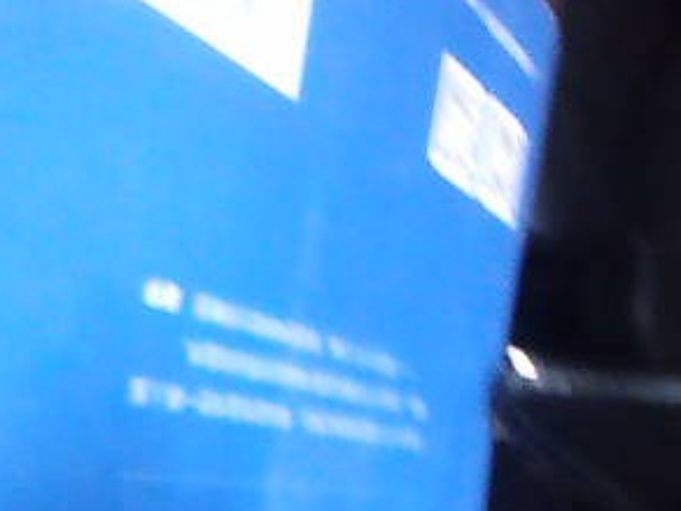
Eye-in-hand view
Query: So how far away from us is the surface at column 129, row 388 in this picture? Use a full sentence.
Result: The distance between the lens and the surface at column 129, row 388 is 0.142 m.
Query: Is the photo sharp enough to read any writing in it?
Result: No, the image is too blurry for the writing to be read.
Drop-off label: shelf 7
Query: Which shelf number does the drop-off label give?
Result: The label gives shelf 7.
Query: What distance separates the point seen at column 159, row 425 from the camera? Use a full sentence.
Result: The range from the camera to the point seen at column 159, row 425 is 0.147 m.
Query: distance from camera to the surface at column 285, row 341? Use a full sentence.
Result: The surface at column 285, row 341 appears at a camera distance of 0.175 m.
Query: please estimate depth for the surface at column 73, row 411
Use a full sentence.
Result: Looking through the camera, the surface at column 73, row 411 is about 0.132 m away.
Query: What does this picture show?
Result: It shows a tilted blue surface with white patches and a few lines of unreadable white text, with a dark area to its right.
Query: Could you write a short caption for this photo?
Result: A blurry close-up of a blue surface with white markings against a dark background.
